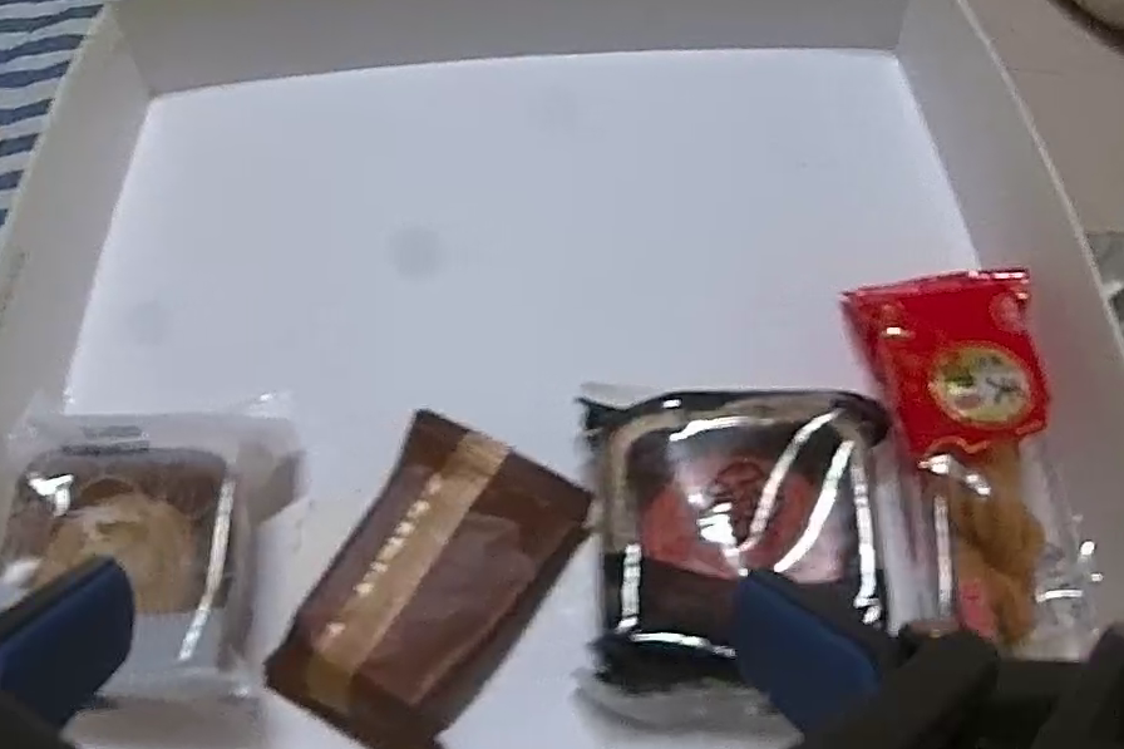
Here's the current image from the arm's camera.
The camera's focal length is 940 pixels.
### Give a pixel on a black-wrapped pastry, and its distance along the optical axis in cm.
x=725, y=496, 21.9 centimeters

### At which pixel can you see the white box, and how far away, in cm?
x=925, y=6, 29.9 centimeters

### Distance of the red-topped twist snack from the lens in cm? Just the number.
22.5

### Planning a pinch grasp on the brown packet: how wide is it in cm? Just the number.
5.1

